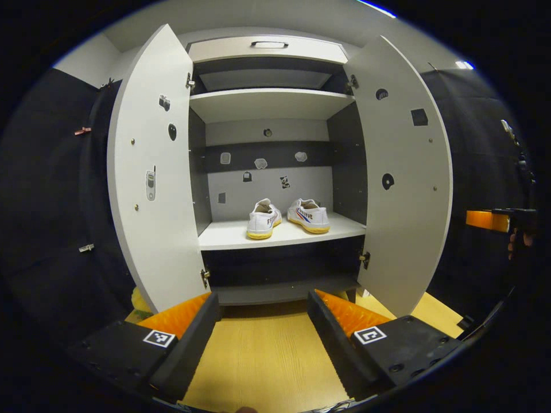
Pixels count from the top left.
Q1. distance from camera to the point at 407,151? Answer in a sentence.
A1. The z-distance from the camera to the point at 407,151 is 11.3 in.

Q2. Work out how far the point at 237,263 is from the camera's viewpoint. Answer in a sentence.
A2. In this image, the depth of the point at 237,263 is roughly 26.5 in.

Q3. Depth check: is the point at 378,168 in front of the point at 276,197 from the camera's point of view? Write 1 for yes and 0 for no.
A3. 1

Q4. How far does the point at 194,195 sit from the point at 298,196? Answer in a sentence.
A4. A string stretched from the point at 298,196 to the point at 194,195 would measure 16.2 in.

